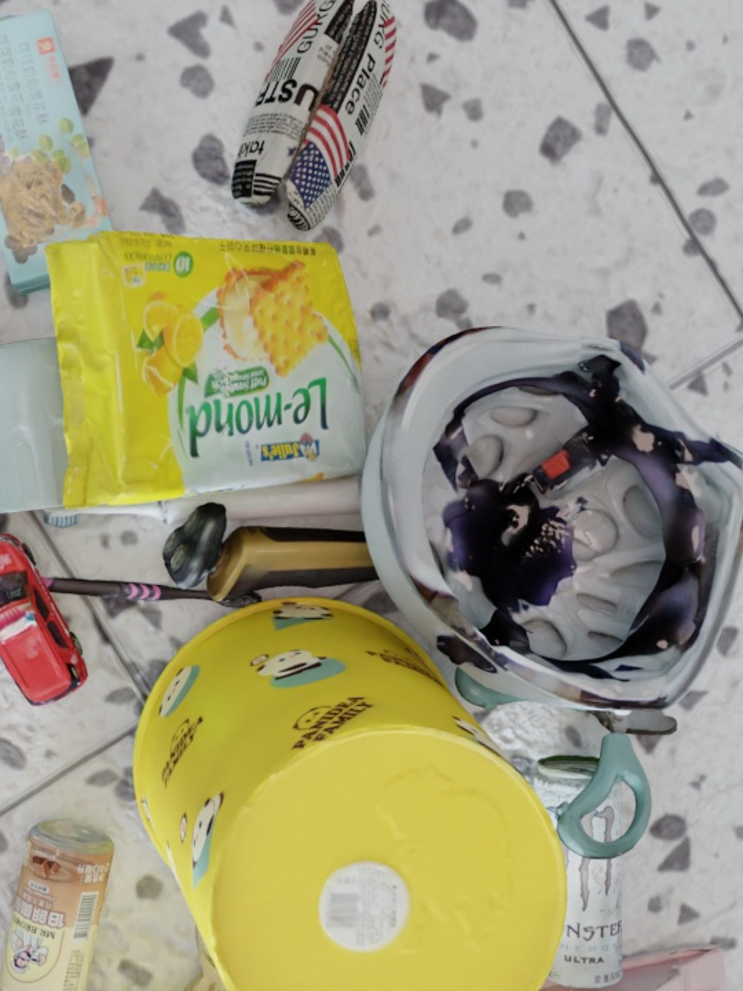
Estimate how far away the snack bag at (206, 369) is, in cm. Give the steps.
Edges: (57, 365), (360, 365)
Real size parallel to the image plane ≈ 19.1 cm
Size in the image = 360 − 57 = 303 px
Focal length ≈ 1260 px
Depth = focal length × real size / size in the image = 1260 × 19.1 / 303 = 79.4 cm
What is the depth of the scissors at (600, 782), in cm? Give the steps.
Edges: (461, 668), (592, 858)
Real size parallel to the image plane ≈ 15.2 cm
Size in the image = √((592 − 461)² + (858 − 668)²) = 231 px
Depth = focal length × real size / size in the image = 1260 × 15.2 / 231 = 82.9 cm
